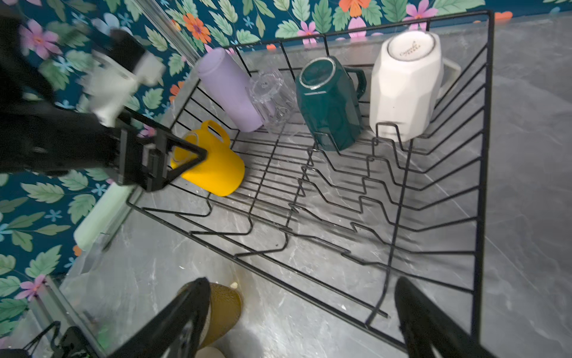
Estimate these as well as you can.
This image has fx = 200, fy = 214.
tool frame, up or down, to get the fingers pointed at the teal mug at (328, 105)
In the gripper's own frame, the vertical direction toward the teal mug at (328, 105) is up.
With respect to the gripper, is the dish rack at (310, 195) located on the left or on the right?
I'm going with right.
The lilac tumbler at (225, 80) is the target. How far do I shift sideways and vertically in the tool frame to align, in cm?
It's 11.9 cm left and 6.7 cm up in the gripper's frame.
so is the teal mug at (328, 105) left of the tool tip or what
No
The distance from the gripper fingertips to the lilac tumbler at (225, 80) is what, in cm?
33.0 cm.
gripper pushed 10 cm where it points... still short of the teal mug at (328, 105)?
Yes
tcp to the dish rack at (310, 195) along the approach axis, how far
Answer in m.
Looks like 0.224 m.
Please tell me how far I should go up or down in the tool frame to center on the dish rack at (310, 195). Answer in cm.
The up/down move of the end effector in its own frame that lines it up with the dish rack at (310, 195) is 9.8 cm down.
